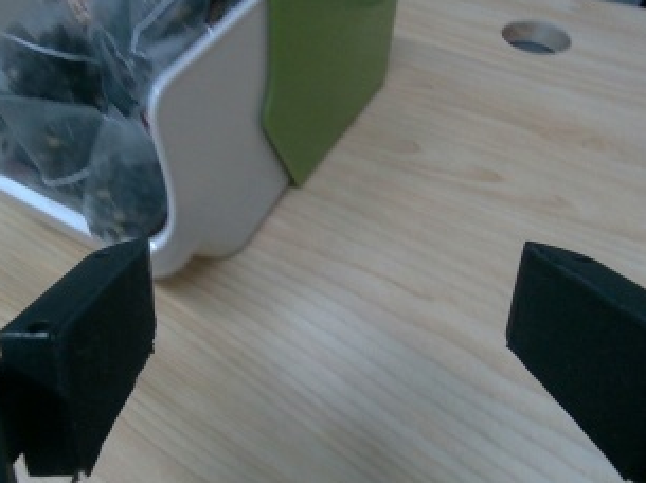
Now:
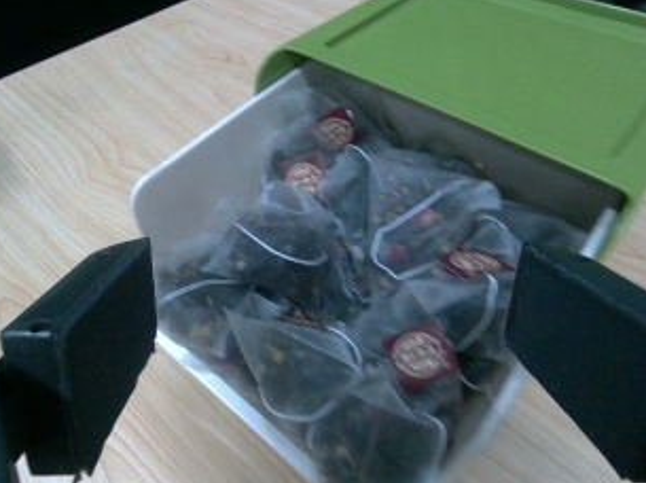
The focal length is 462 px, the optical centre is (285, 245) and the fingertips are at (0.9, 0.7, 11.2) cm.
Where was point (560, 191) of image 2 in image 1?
out of view
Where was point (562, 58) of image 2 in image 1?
out of view
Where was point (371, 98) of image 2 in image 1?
out of view
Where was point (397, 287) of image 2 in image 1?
[152, 70]
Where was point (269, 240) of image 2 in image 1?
[33, 39]
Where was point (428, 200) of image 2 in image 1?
out of view
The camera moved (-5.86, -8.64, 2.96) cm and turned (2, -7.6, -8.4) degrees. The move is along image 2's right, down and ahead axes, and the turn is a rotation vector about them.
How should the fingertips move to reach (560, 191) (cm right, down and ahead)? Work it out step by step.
In image 1: out of view, so can't triangulate
Depth by eye ~ 17.1 cm
Right of the camera = (x - centre x) * depth / focal length = (560 - 285) * 17.1 / 462 = 10.2 cm
Down from the camera = (y - centre y) * depth / focal length = (191 - 245) * 17.1 / 462 = -2.0 cm
From the fingertips = (right, down, depth) - fingertips = (10.2, -2.0, 17.1) - (0.9, 0.7, 11.2) = (9.3, -2.7, 5.9) cm
Between the fingers? no
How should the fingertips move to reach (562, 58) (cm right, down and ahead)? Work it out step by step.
In image 1: out of view, so can't triangulate
Depth by eye ~ 18.6 cm
Right of the camera ~ 11.3 cm
Down from the camera ~ -7.6 cm
From the fingertips = (right, down, depth) - fingertips = (11.3, -7.6, 18.6) - (0.9, 0.7, 11.2) = (10.4, -8.3, 7.4) cm
Between the fingers? no
